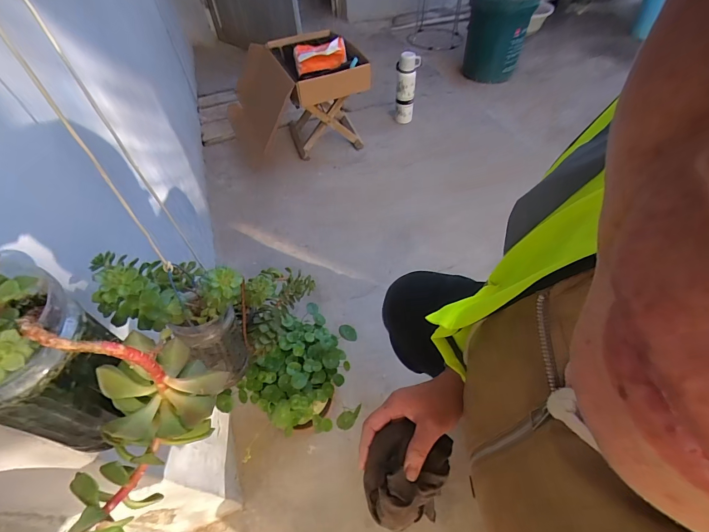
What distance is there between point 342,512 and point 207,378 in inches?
24.06

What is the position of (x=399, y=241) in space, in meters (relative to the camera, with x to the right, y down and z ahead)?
(0.147, -0.078, 1.144)

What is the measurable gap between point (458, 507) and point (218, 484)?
442mm

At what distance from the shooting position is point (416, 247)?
111.3cm

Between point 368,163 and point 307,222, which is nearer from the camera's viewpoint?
point 307,222

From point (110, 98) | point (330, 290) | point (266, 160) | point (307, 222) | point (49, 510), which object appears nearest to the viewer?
point (49, 510)

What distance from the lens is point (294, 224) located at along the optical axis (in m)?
1.192

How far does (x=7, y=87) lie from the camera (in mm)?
360

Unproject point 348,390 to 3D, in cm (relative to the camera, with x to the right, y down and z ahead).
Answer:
(-1.5, 28.5, 80.4)

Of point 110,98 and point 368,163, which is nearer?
point 110,98

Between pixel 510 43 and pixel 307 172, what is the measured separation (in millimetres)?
1377

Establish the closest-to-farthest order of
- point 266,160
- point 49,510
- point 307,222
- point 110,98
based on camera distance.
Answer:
point 49,510 < point 110,98 < point 307,222 < point 266,160

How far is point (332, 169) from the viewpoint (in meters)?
1.410

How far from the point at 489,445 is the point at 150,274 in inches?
14.78

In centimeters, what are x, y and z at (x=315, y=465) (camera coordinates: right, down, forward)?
(-8.3, 41.6, 73.3)

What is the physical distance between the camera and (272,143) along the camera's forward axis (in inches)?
57.98

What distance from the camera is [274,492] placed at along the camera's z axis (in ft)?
2.307

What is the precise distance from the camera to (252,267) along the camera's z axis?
3.553ft

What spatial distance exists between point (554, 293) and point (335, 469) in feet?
2.164

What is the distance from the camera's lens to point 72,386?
0.622ft

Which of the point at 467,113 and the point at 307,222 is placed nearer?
the point at 307,222

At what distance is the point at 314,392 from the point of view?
0.643 metres

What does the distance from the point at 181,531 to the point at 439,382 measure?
0.567 meters
